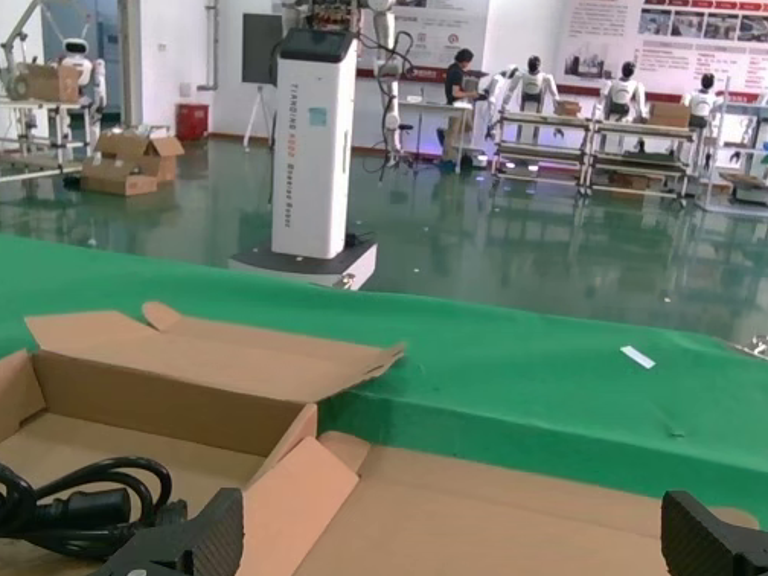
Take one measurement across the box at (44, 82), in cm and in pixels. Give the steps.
Physical size ≈ 51.5 cm
Edges: (15, 81), (78, 85)
Size in pixels = √((78 - 15)² + (85 - 81)²) = 63 px
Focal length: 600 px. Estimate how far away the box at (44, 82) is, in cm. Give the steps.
Distance from the camera = focal length · physical size / size in pixels = 600 · 51.5 / 63 = 490.5 cm
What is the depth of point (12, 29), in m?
5.09
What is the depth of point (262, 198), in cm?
492.5
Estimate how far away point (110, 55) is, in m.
6.21
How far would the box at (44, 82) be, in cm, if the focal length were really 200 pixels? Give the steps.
Distance from the camera = focal length · physical size / size in pixels = 200 · 51.5 / 63 = 163.5 cm
